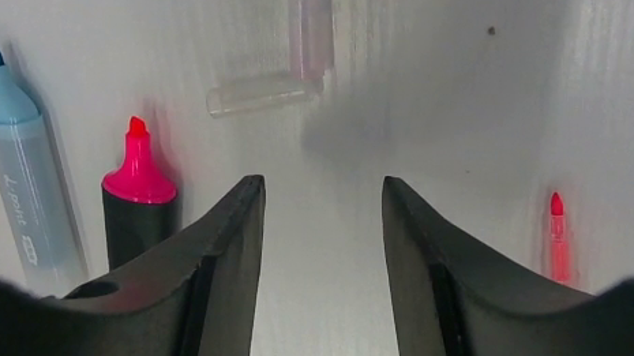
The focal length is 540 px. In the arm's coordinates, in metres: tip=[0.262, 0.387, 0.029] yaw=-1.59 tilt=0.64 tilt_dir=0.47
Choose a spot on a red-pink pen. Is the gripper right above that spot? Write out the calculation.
Red-pink pen: at (561, 246)
Where the gripper would land: (343, 166)
Gap right in the image ≈ 0.064 m
Gap up in the image ≈ -0.016 m
Image right, in the arm's axes = (cos(yaw), sin(yaw)) = (cos(-1.59), sin(-1.59)) = (-0.019, -1.000)
Image up, in the arm's axes = (-sin(yaw), cos(yaw)) = (1.000, -0.019)
Move = gap right · image right + gap up · image up = 0.064 · (-0.019, -1.000) + (-0.016) · (1.000, -0.019) = (-0.017, -0.064) m
Target = tip + move = (0.262, 0.387) + (-0.017, -0.064) = (0.245, 0.323) m
Length of the move = √((-0.017)² + (-0.064)²) = 0.066 m
Lined up (within 0.02 m)? 0.066 ≥ 0.02, so no
